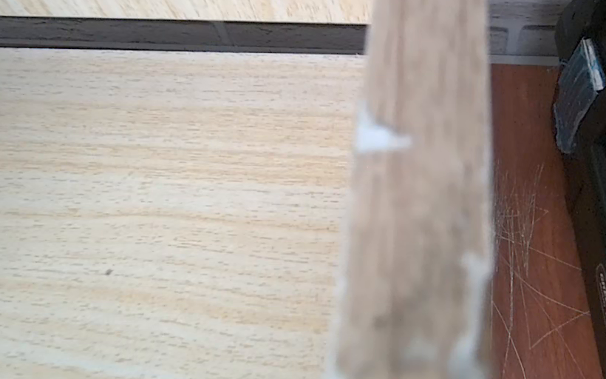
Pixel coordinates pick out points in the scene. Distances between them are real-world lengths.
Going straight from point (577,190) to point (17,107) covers 32.1 cm.
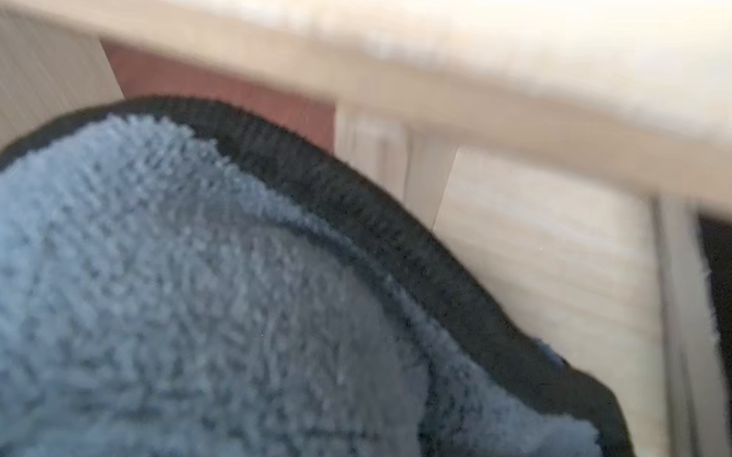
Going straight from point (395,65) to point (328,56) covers 1.0 cm.
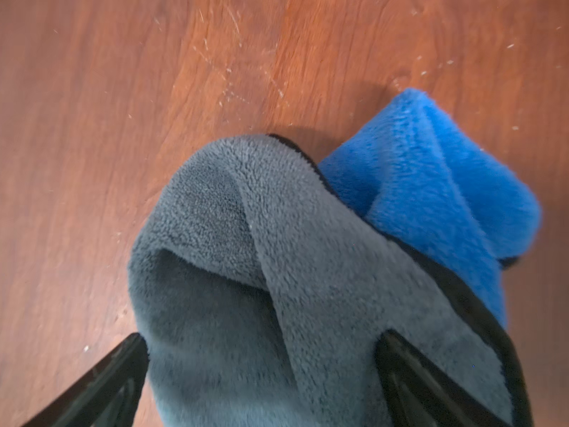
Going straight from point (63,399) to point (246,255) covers 6.1 cm.
